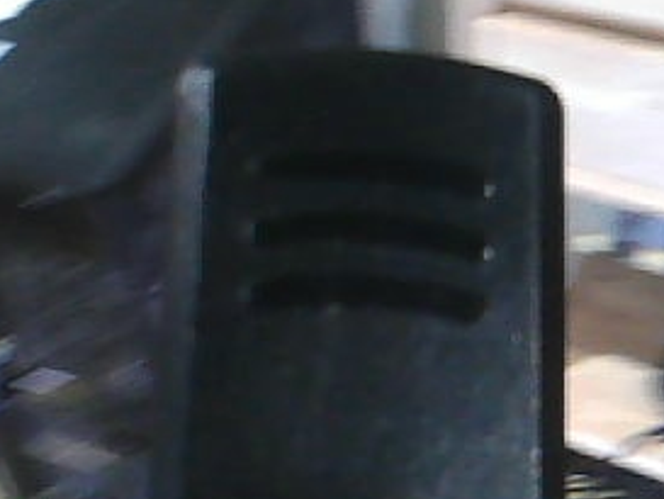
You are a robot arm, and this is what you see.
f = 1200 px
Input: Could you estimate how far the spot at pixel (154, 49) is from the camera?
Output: 106.8 centimeters, roughly.
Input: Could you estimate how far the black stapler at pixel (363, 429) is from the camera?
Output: Its depth is about 9.3 centimeters.
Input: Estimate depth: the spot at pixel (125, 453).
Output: Approximately 109.5 centimeters.
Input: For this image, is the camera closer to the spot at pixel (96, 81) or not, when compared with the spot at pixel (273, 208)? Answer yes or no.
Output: No.
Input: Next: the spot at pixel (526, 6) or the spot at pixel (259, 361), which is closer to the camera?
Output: The nearer one is the spot at pixel (259, 361).
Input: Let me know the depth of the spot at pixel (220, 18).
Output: Looks like 110.4 centimeters.
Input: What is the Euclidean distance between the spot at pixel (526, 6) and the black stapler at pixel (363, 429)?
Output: About 92.3 centimeters.
